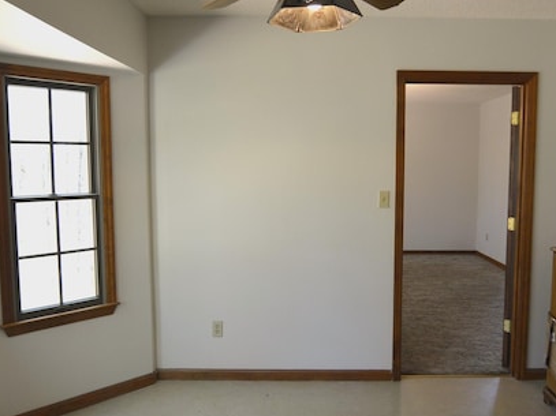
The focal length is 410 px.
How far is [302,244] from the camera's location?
2.78 metres

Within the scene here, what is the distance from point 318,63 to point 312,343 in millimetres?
1911

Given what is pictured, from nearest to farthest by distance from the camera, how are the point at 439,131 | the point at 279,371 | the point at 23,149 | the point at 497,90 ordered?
the point at 23,149 → the point at 279,371 → the point at 497,90 → the point at 439,131

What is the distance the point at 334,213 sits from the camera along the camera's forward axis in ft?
8.99

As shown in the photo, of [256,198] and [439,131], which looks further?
[439,131]

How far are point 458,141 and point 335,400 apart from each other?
5.45 m

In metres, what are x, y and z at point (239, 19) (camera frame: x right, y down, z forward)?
(-0.24, -1.24, 2.68)

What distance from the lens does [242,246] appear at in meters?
2.82

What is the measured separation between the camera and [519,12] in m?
2.42

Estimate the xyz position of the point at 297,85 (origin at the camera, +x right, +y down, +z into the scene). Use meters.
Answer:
(0.14, -0.82, 2.69)

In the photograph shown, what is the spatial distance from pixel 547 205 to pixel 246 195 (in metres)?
2.05

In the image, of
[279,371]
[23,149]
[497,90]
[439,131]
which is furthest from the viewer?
[439,131]

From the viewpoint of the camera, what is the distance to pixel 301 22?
65.1 inches

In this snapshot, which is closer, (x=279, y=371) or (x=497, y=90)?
(x=279, y=371)

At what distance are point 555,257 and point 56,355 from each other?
306 centimetres

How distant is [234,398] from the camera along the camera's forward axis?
267cm

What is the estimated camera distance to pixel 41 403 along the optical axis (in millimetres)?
2504

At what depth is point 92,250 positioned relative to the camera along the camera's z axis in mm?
2666

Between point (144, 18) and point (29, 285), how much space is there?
178 cm

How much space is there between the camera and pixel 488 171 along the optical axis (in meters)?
6.31

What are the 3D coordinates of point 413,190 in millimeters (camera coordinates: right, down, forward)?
(2337, -305, 6778)

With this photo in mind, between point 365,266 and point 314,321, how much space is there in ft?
1.70

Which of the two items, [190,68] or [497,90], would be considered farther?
[497,90]
